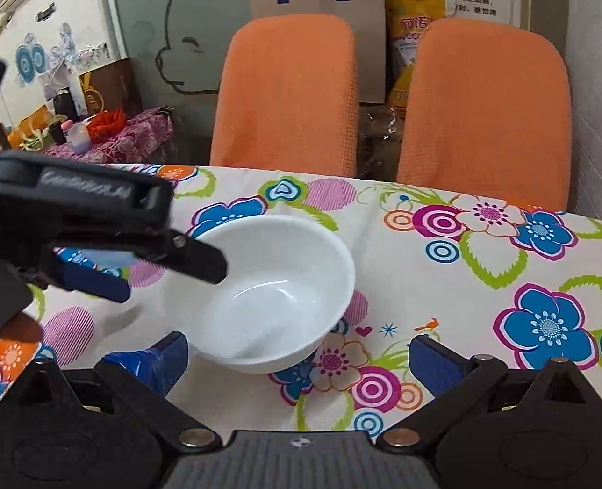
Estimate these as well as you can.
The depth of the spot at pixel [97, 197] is 98 millimeters.
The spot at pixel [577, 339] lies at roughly 180 millimeters from the camera.
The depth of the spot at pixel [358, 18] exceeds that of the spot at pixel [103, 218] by 729 millimeters.
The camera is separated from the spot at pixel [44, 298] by 266 millimeters.
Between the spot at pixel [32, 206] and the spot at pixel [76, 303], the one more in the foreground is the spot at pixel [32, 206].
